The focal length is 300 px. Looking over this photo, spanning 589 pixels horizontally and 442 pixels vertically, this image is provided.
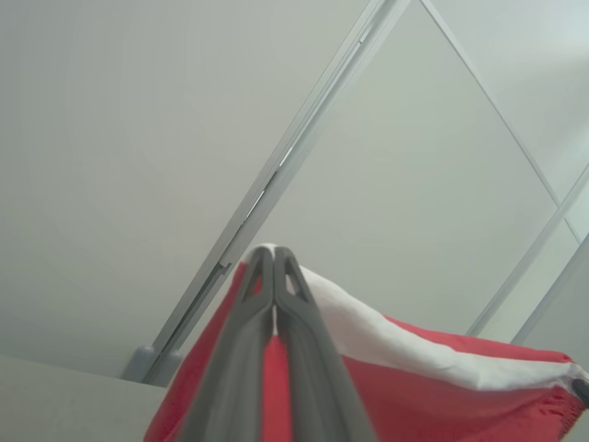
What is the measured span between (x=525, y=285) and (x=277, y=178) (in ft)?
3.193

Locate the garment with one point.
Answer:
(438, 393)

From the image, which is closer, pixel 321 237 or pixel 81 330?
pixel 81 330

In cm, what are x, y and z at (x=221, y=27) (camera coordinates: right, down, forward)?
(-13.5, -35.8, 55.9)

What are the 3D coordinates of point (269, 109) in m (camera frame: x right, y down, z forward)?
(-0.051, -0.234, 0.640)

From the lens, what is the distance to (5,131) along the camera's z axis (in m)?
0.468

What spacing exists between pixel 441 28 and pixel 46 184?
905 mm

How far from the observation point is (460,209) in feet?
3.077

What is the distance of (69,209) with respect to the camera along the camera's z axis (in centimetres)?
53.8

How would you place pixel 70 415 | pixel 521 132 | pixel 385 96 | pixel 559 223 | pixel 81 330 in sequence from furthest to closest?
pixel 559 223, pixel 521 132, pixel 385 96, pixel 81 330, pixel 70 415

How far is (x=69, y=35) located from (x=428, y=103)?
2.526 ft

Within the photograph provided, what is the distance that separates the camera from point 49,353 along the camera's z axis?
23.13 inches

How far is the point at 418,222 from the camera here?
896mm

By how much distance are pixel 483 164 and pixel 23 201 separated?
112.5 centimetres

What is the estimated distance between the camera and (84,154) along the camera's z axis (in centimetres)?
52.5

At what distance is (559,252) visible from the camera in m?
1.075

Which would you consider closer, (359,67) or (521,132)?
(359,67)

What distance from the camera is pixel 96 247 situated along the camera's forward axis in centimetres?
57.4
